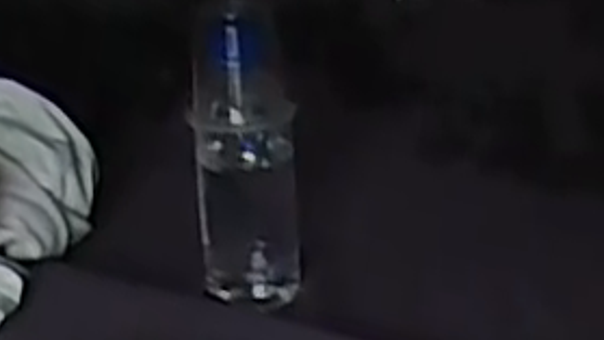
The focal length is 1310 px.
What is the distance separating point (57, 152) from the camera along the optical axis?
842 mm

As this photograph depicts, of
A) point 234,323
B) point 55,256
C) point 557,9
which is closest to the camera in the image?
point 234,323

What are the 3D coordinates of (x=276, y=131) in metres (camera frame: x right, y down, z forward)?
(-0.015, -0.023, 0.770)

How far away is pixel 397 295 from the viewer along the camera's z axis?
825 mm

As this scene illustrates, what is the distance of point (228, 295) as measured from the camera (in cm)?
81.6

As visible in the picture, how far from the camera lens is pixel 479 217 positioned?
88.6 centimetres

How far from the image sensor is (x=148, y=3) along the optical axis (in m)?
1.304

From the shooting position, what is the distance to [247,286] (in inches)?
32.29

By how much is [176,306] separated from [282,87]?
14.6 centimetres

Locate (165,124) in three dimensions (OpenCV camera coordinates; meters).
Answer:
(-0.104, -0.035, 0.998)

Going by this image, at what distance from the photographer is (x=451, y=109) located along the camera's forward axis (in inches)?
41.11

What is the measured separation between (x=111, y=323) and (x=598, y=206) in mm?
371

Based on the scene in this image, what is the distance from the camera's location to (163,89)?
3.551ft

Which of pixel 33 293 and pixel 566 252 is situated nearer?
pixel 33 293

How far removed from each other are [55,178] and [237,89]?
158 millimetres

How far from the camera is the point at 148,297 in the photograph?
0.781 m

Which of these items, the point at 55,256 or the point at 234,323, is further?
the point at 55,256

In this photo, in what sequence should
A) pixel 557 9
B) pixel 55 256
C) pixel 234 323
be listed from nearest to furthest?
pixel 234 323
pixel 55 256
pixel 557 9

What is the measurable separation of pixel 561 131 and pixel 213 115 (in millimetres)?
368

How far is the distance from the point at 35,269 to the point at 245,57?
0.194 m

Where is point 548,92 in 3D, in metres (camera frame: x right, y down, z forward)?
(0.201, -0.064, 1.078)

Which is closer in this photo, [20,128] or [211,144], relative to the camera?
[211,144]

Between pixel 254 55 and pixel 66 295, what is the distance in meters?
0.183
